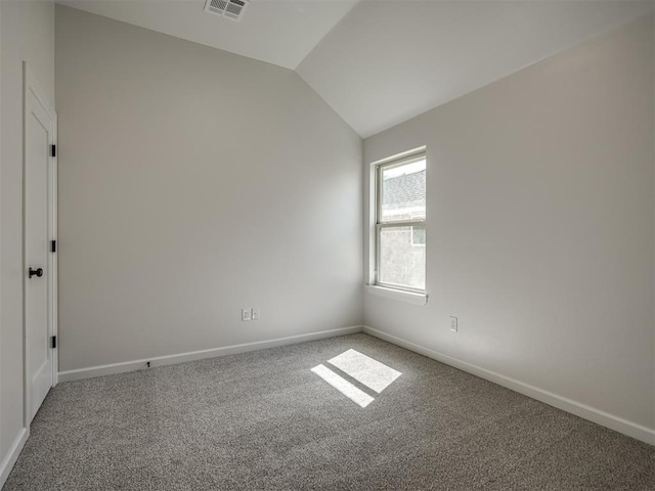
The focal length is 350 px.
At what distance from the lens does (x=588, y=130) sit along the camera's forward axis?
222 centimetres

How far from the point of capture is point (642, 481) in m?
1.66

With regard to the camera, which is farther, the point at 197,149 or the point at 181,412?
the point at 197,149

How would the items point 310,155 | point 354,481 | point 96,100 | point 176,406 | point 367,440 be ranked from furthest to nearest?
1. point 310,155
2. point 96,100
3. point 176,406
4. point 367,440
5. point 354,481

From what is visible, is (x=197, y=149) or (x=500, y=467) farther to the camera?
(x=197, y=149)

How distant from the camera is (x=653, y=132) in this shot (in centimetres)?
194

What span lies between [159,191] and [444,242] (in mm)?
2635

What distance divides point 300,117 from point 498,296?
2.69m

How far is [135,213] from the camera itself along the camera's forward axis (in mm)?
3033

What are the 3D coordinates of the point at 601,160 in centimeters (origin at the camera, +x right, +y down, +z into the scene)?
(170, -53, 217)

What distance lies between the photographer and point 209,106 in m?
3.36

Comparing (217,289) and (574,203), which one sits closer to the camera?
(574,203)

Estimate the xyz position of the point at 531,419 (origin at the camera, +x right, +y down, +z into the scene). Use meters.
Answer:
(1.30, 1.11, 2.22)

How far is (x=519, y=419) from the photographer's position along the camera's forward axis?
7.27 ft

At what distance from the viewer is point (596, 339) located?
2.21 m

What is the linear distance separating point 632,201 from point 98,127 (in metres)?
3.83

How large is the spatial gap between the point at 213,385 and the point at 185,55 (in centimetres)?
293

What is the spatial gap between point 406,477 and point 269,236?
2.53 m

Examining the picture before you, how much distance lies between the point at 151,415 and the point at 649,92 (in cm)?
355

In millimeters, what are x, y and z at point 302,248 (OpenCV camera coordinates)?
(-278, 28, 3877)

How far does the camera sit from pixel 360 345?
376cm

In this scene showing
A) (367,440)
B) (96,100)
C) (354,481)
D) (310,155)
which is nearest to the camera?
(354,481)

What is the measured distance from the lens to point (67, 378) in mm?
2787
